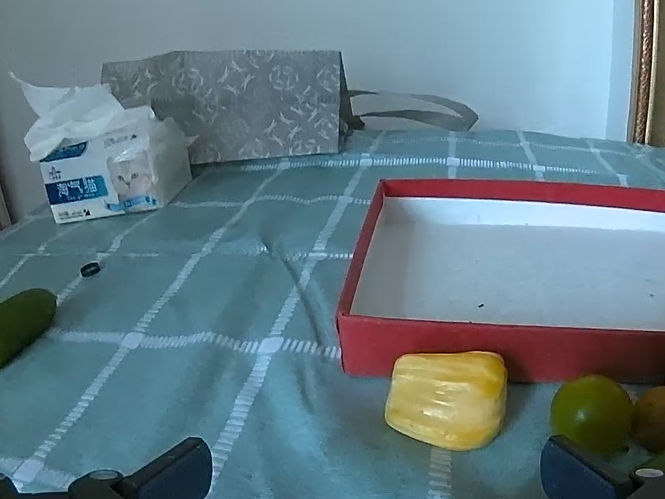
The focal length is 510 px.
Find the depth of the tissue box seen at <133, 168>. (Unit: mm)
It's 421 millimetres away.

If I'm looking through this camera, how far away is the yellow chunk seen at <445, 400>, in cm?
I'd say 20.1 centimetres.

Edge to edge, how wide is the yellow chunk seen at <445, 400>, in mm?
Probably around 48 millimetres.

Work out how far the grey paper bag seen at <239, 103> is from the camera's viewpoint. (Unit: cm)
Roughly 51.9 centimetres.

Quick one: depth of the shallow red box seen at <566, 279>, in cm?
Looks like 30.8 centimetres.

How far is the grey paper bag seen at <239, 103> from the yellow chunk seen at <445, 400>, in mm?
My estimate is 456 millimetres.

